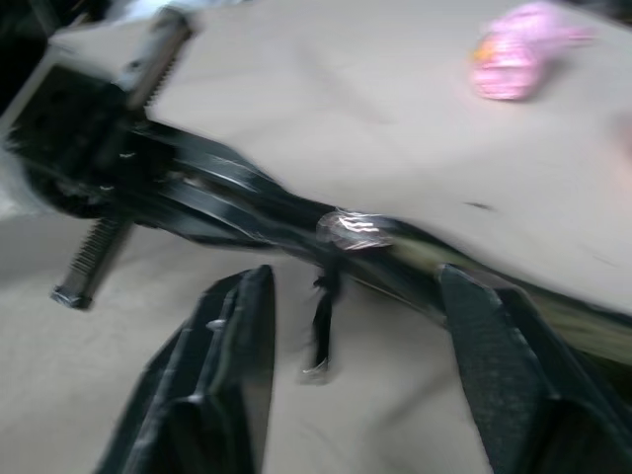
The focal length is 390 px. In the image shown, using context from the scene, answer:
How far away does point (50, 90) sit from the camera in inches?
5.08

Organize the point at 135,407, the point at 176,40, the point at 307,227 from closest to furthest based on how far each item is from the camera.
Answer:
1. the point at 135,407
2. the point at 307,227
3. the point at 176,40

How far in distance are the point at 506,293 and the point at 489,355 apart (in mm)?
13

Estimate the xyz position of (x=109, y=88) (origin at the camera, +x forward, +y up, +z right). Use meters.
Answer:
(0.135, 0.053, -0.071)

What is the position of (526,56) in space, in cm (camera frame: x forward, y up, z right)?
(32.1, 15.2, 18.0)

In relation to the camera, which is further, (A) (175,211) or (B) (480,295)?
(A) (175,211)

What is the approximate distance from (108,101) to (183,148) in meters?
0.031

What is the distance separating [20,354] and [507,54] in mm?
402

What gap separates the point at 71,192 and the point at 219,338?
0.381ft

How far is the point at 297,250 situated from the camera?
0.129 meters

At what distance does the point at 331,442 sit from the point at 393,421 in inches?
1.04

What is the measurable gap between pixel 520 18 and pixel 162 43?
13.58 inches

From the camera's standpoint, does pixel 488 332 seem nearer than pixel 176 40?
Yes

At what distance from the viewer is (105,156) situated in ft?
0.439

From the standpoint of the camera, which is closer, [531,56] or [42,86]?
[42,86]

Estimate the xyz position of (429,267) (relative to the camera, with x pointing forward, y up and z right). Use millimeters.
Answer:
(112, -8, 34)

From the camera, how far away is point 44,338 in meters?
0.202

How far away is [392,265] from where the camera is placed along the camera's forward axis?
0.372ft

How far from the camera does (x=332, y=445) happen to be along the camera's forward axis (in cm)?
15.0

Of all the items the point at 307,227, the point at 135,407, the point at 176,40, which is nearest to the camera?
the point at 135,407

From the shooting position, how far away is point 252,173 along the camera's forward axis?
0.431 ft

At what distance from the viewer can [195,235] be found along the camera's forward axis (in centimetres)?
14.1

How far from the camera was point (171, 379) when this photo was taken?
0.062 meters
